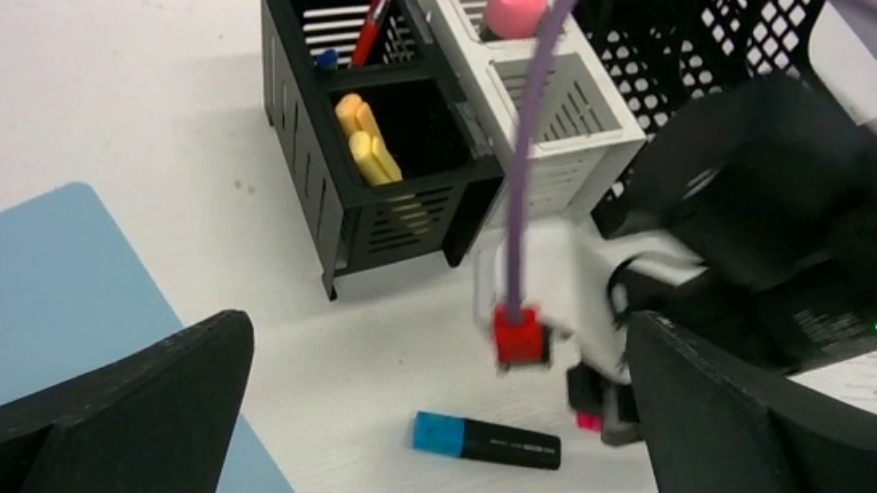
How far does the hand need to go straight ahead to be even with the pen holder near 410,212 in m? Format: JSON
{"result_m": 0.197}
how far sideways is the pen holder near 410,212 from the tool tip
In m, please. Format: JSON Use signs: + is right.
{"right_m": -0.028}
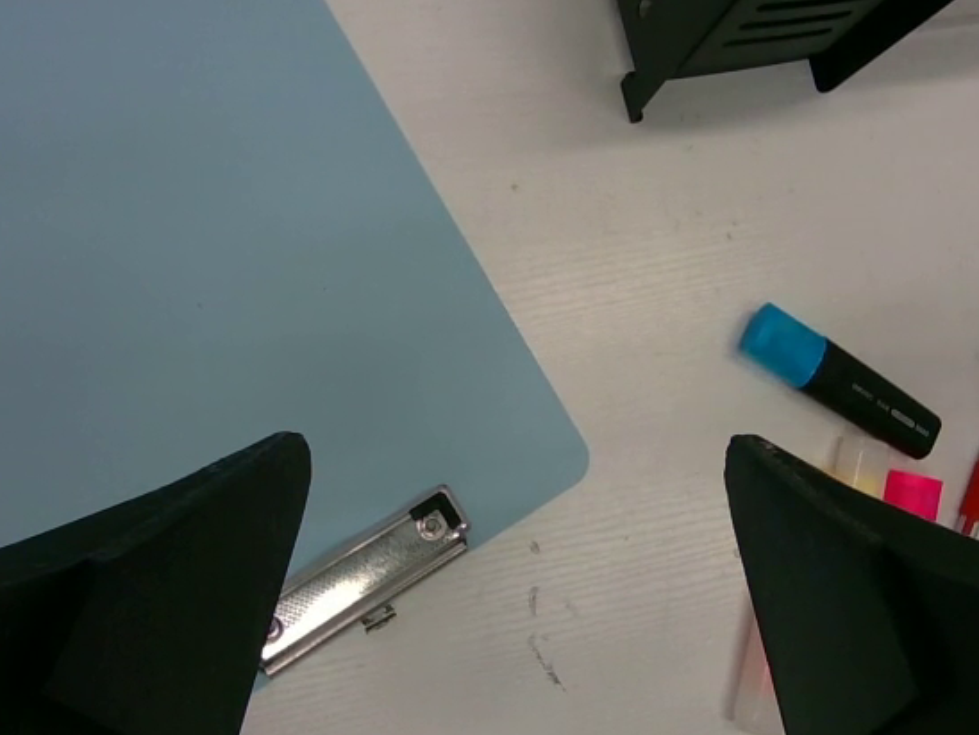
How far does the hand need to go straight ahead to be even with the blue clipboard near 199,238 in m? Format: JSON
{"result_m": 0.134}
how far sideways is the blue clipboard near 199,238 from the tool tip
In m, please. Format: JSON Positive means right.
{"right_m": -0.130}
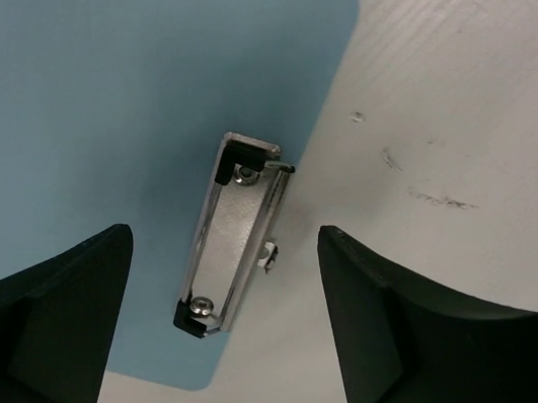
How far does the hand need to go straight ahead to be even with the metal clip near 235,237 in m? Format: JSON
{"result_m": 0.010}
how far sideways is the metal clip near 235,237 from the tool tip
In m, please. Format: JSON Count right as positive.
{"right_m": 0.004}
